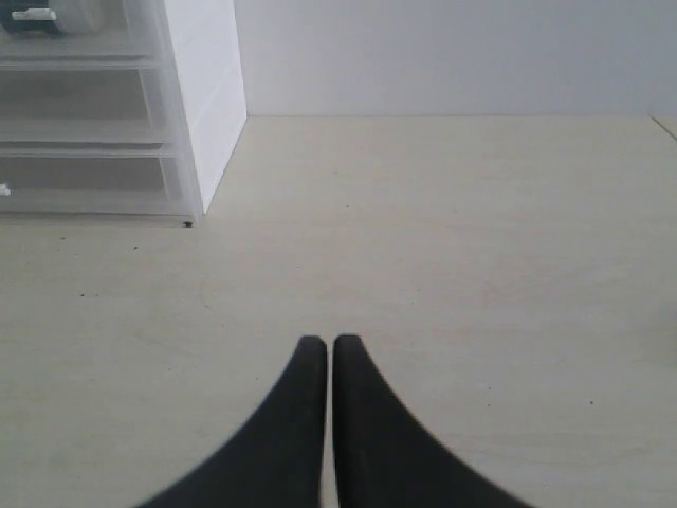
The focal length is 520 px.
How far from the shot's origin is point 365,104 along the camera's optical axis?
2.171 ft

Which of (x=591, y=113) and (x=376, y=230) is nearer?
(x=376, y=230)

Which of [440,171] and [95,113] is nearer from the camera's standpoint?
[95,113]

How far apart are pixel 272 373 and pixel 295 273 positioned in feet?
0.33

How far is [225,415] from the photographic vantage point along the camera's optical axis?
31.3 cm

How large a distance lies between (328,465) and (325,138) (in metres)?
0.54

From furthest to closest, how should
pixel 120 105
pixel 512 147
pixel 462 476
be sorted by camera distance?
pixel 512 147
pixel 120 105
pixel 462 476

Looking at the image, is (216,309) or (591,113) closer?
(216,309)

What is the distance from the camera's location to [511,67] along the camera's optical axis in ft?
2.05

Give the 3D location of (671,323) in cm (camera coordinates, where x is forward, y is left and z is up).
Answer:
(36.8, -23.3, -6.3)

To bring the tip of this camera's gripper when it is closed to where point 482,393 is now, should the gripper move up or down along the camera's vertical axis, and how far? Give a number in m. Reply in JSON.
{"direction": "down", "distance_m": 0.067}

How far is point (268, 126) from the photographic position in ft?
2.15

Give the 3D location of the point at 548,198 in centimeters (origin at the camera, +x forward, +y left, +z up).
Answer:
(50.5, -20.3, 3.3)

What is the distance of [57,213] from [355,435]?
488 millimetres

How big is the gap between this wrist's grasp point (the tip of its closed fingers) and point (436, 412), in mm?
214

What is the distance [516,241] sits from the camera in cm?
44.9

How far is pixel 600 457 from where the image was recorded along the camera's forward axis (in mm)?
287

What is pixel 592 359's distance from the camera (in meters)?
0.34

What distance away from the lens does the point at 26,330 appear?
375 mm

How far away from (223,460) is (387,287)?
0.34 m

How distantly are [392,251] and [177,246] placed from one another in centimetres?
18.6

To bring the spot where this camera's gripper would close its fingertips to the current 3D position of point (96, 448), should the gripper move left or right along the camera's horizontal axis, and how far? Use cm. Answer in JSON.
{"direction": "left", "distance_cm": 13.6}

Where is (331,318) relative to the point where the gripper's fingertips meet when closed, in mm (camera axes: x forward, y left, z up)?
(257, 3, -30)

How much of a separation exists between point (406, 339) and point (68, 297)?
0.26m

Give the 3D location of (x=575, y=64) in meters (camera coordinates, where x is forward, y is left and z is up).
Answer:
(0.619, -0.281, 0.198)

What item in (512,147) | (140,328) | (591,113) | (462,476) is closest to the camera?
(462,476)

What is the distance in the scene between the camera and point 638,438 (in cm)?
29.5
